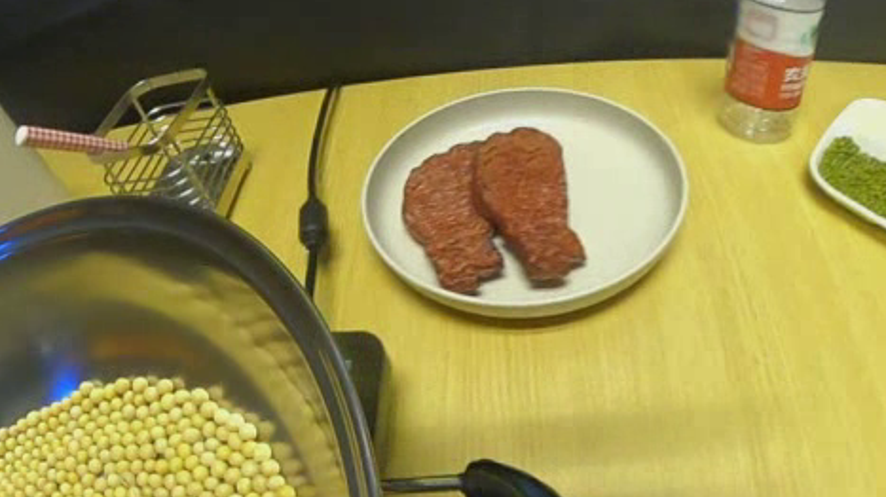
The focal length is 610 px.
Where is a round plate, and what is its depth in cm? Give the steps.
Position in the image: (625, 167)
Edge pixels: (363, 202), (685, 202)
Size in pixels = 685 − 363 = 322 px
Real size ≈ 20.6 cm
Distance = focal length × real size ÷ size in pixels = 610 × 20.6 ÷ 322 = 39.0 cm
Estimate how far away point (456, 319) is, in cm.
34.6
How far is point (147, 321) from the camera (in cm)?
20.7
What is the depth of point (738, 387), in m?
0.289
